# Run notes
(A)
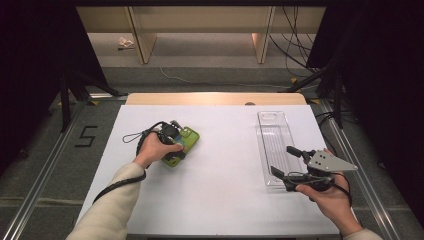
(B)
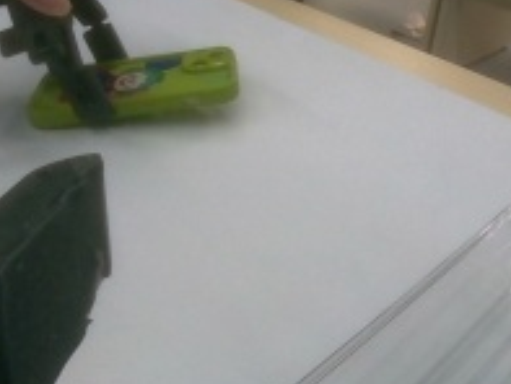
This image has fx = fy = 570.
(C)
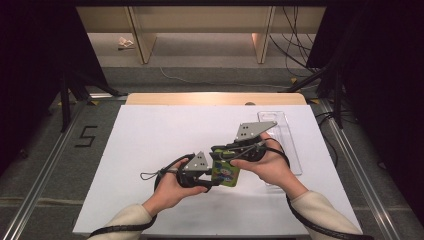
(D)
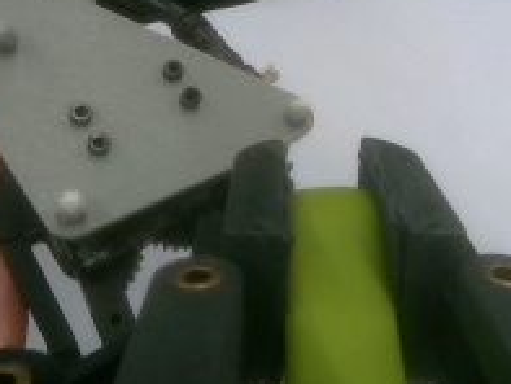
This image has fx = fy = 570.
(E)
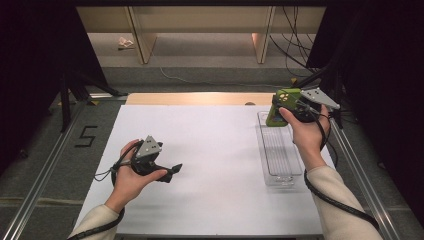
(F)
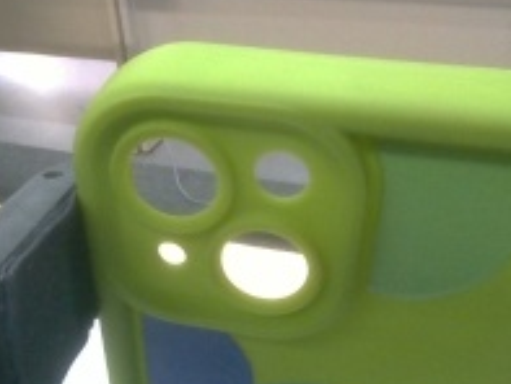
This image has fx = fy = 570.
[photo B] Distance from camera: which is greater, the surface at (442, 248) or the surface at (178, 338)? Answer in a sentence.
As for the surface at (442, 248) and the surface at (178, 338), the farther away is the surface at (442, 248).
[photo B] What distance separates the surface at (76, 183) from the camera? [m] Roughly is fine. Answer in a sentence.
In camera coordinates, the surface at (76, 183) has a depth of 0.09 m.
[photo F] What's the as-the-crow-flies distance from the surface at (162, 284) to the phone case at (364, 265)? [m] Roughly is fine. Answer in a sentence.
The surface at (162, 284) and the phone case at (364, 265) sit about 0.03 m from each other.
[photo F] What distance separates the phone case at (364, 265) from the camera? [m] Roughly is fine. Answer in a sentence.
From the lens, the phone case at (364, 265) is about 0.08 m away.
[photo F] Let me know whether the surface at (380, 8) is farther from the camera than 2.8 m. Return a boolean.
False
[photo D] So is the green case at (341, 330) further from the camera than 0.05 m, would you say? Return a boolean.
True
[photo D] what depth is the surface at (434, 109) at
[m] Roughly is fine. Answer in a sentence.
Seen from the camera, the surface at (434, 109) lies at a depth of 0.38 m.
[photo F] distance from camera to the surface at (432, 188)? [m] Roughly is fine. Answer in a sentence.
The surface at (432, 188) is at a depth of 0.07 m.
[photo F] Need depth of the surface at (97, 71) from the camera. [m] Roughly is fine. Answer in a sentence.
From where the picture was taken, the surface at (97, 71) is about 2.58 m away.
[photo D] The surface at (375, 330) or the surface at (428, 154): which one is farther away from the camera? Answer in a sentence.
Checking the surface at (375, 330) against the surface at (428, 154), the farther from the camera turns out to be the surface at (428, 154).
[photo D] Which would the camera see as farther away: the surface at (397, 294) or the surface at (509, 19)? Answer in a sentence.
Measured from the camera, the farther of the surface at (397, 294) and the surface at (509, 19) is the surface at (509, 19).
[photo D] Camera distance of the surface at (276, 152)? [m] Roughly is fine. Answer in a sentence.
The z-distance from the camera to the surface at (276, 152) is 0.12 m.
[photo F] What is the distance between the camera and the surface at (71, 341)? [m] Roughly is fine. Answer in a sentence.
Judging by eye, the surface at (71, 341) is 0.08 m from the camera.
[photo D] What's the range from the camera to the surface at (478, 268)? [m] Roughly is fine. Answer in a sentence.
The surface at (478, 268) appears at a camera distance of 0.07 m.
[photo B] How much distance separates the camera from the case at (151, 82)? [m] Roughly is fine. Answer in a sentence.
The distance between the camera and the case at (151, 82) comes out to 0.41 m.
